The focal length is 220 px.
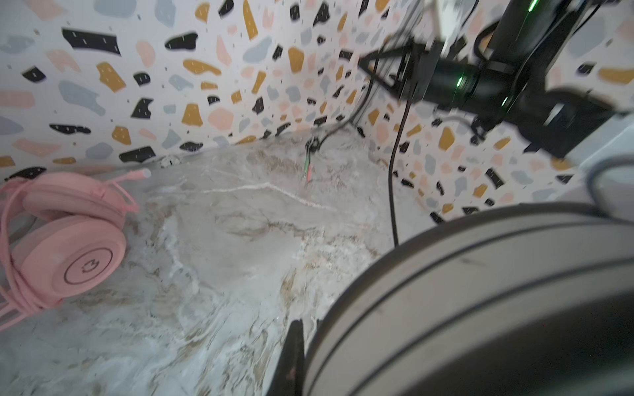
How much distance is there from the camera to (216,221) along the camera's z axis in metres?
0.433

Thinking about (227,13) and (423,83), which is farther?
(227,13)

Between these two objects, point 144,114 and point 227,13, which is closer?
point 227,13

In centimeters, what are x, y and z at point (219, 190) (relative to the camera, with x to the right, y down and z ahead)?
(-19.8, -3.5, 46.9)

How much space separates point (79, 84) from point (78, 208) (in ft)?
0.547

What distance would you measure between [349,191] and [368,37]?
37.6 centimetres

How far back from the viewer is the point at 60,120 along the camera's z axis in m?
0.327

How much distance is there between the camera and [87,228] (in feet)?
0.896

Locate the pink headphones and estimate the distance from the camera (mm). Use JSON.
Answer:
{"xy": [65, 247], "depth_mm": 254}

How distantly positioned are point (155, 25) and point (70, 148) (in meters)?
0.233

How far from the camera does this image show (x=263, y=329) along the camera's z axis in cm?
37.0

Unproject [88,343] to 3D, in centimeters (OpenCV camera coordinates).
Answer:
(-29.3, 16.4, 28.8)

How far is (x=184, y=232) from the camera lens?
1.316 ft

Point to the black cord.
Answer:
(390,172)

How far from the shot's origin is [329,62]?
56.1cm

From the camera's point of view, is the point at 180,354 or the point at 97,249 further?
the point at 180,354

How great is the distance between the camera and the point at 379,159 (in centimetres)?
74.4

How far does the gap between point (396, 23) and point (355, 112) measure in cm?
26.1

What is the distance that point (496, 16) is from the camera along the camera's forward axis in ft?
1.645
